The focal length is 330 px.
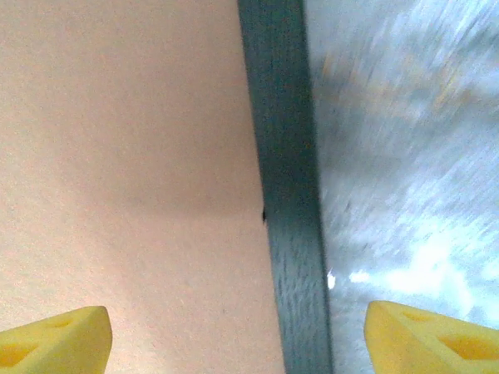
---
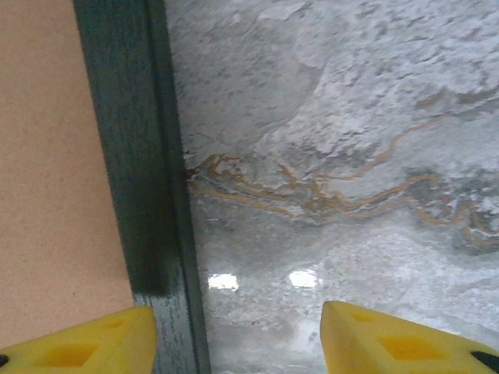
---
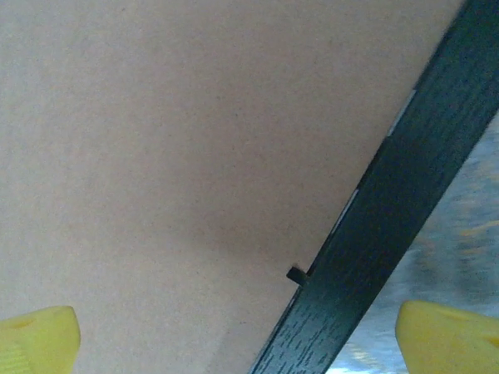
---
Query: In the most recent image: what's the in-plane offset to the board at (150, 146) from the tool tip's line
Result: 3.6 centimeters left, 3.2 centimeters up
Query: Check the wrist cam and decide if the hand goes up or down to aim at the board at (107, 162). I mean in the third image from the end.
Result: up
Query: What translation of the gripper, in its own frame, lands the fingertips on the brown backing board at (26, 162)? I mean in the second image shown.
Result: 7.5 centimeters left, 3.4 centimeters up, 4.0 centimeters forward
